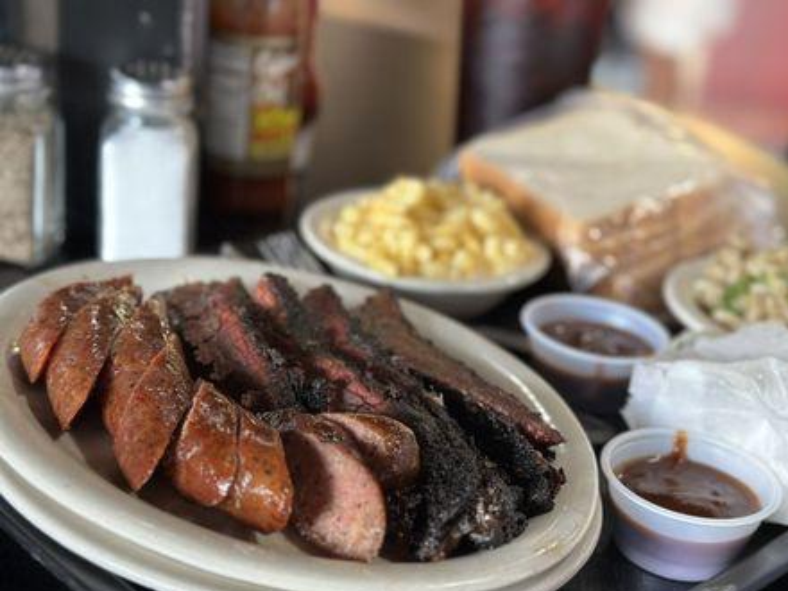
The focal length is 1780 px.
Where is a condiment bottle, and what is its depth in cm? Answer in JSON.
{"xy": [147, 163], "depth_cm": 82.7}
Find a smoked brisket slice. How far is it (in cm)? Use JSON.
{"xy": [418, 411], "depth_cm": 68.5}
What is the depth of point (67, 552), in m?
0.639
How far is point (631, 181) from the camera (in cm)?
93.9
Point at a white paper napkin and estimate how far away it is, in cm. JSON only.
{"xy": [787, 414], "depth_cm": 74.1}
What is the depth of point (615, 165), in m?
0.954
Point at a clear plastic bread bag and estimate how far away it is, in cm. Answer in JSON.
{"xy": [645, 206], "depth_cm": 92.1}
